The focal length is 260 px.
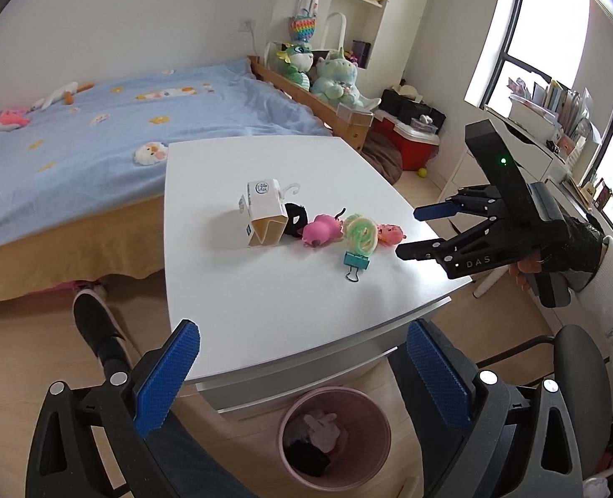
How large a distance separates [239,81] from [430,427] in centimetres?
137.7

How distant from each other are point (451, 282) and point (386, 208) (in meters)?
0.140

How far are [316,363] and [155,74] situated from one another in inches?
59.03

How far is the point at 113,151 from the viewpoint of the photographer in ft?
1.407

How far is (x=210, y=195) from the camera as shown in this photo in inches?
11.79

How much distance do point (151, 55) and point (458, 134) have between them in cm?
192.9

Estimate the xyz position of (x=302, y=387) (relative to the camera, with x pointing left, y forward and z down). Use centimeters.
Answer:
(0.6, 37.1, 22.2)

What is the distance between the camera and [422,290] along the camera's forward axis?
263mm

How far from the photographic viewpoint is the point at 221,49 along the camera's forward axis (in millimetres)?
1068

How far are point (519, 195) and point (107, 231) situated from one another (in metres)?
0.667

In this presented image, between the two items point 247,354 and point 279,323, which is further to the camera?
point 279,323

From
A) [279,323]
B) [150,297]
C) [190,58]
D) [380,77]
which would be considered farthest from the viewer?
[380,77]

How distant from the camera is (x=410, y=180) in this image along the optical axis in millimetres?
1550

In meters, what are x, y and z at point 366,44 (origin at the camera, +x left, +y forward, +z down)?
(-0.383, 1.223, -1.305)

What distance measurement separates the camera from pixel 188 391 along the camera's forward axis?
527 millimetres

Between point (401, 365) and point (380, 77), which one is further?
point (380, 77)

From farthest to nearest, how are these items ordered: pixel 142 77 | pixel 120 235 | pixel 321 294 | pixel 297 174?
pixel 142 77, pixel 120 235, pixel 297 174, pixel 321 294

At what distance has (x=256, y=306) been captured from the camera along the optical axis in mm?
213

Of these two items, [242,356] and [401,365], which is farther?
[401,365]

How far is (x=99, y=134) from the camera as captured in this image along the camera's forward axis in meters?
0.529

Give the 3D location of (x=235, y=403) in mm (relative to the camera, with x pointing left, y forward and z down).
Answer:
(95, 293, 208)

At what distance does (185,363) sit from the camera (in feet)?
0.298

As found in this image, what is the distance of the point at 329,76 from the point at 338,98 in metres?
0.176
